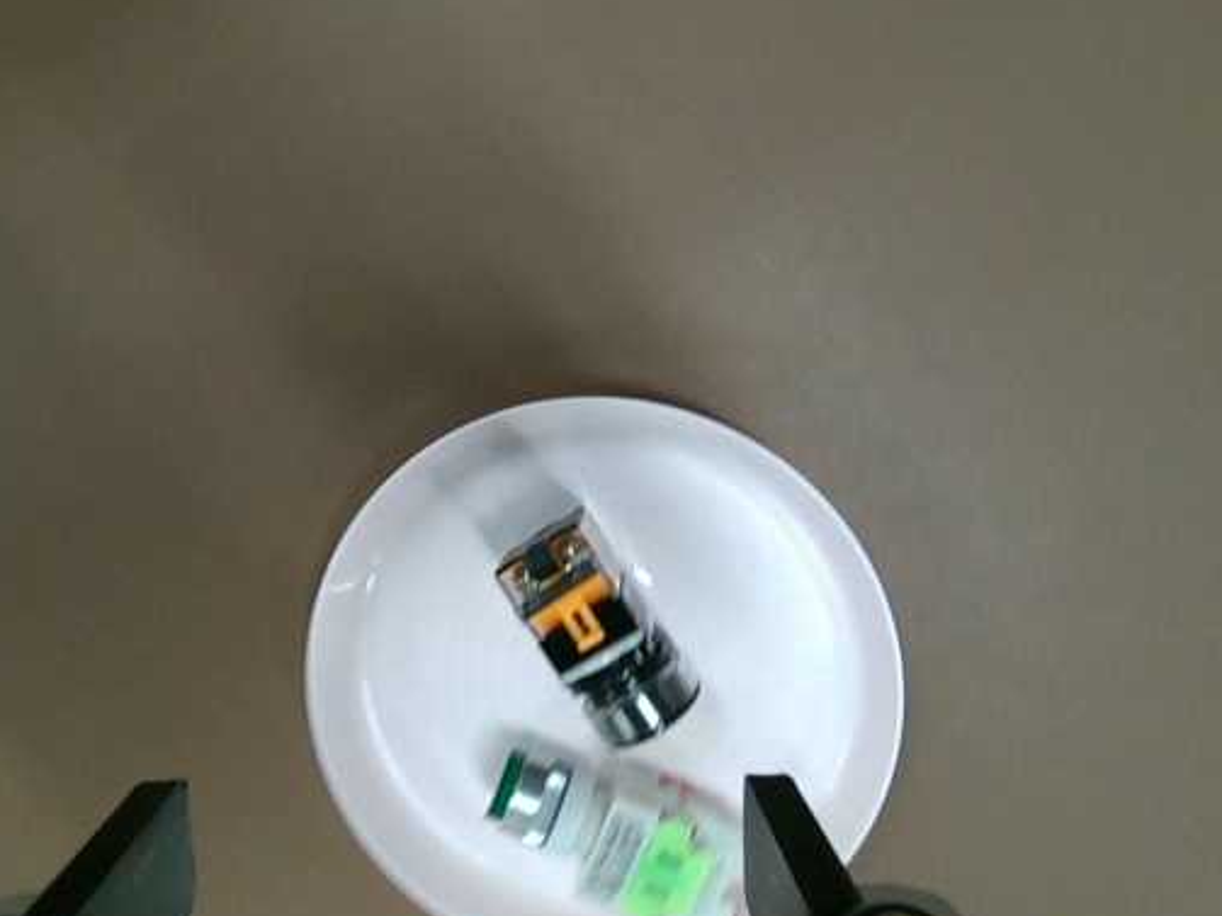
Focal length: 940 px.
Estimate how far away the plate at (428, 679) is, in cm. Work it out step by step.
True size ≈ 18.6 cm
Edges: (382, 870), (820, 496)
Apparent size = √((820 − 382)² + (870 − 496)²) = 576 px
Depth = focal length × true size ÷ apparent size = 940 × 18.6 ÷ 576 = 30.4 cm
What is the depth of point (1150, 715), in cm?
28.4
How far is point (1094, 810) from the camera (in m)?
0.29
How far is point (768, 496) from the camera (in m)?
0.28
